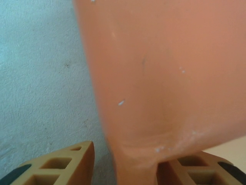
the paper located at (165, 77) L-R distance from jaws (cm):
3 to the right
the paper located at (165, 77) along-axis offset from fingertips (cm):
3
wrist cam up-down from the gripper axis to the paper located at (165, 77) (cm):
3 up
